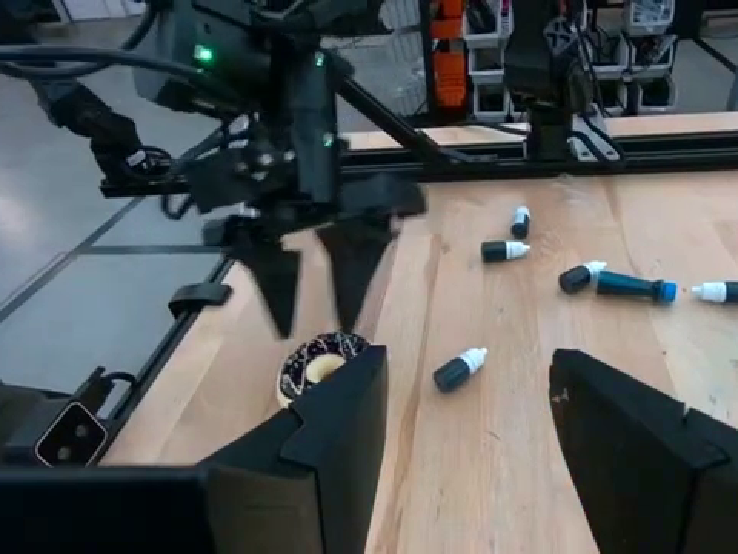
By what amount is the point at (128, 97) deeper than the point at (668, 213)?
340.2 centimeters.

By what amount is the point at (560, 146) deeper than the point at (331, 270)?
26.0 centimeters.

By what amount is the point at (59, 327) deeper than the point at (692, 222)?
147.6 centimeters.

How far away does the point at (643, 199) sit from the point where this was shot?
53.4 centimeters.

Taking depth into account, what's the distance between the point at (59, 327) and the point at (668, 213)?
208.3 centimeters.

